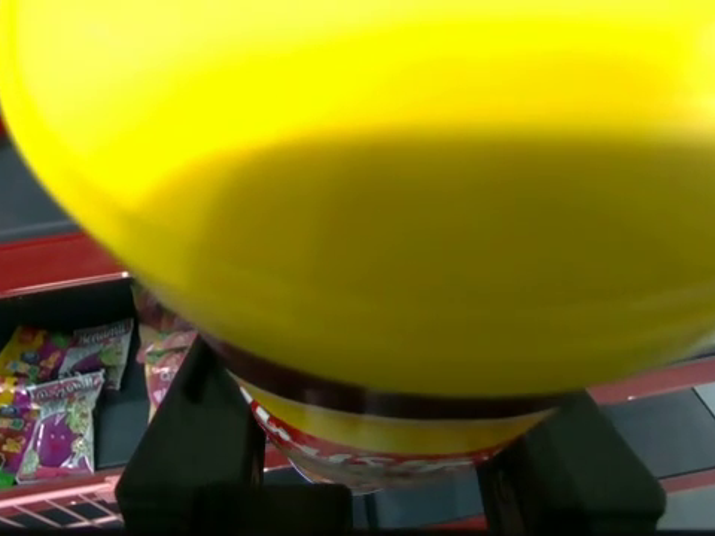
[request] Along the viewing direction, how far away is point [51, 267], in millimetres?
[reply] Approx. 338 mm
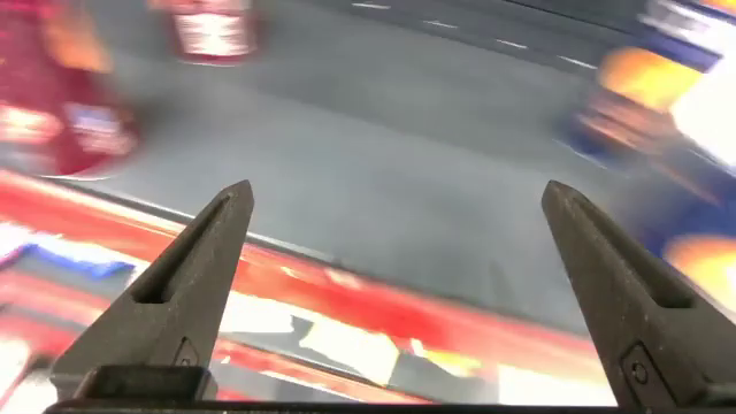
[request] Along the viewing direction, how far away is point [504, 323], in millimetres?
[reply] Approx. 243 mm
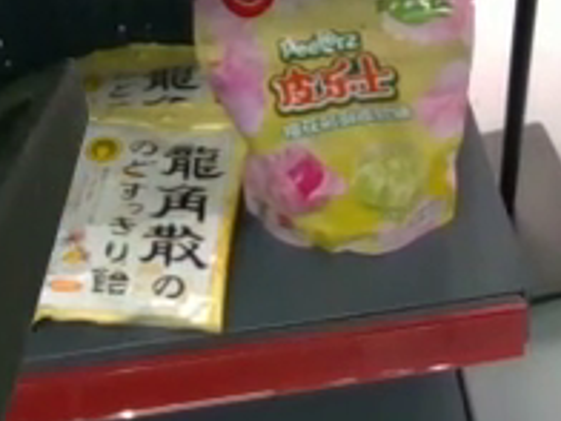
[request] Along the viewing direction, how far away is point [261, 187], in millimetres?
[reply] Approx. 641 mm
